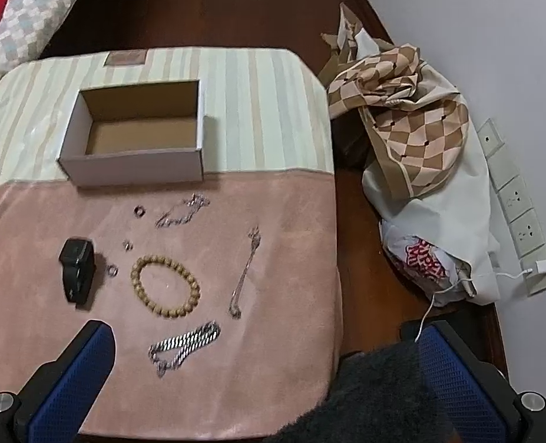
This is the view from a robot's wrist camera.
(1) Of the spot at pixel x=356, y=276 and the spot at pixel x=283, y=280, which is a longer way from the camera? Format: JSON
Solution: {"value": "spot at pixel x=356, y=276"}
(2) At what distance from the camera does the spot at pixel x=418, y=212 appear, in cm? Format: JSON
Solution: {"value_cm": 82.6}
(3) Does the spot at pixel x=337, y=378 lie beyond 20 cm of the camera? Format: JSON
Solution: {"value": true}
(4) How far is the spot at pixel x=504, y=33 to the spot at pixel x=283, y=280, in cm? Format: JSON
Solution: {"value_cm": 81.5}
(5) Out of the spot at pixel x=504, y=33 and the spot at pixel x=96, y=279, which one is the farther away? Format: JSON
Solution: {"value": "spot at pixel x=504, y=33"}
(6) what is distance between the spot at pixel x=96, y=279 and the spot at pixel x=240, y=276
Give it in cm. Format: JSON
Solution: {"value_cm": 17.5}
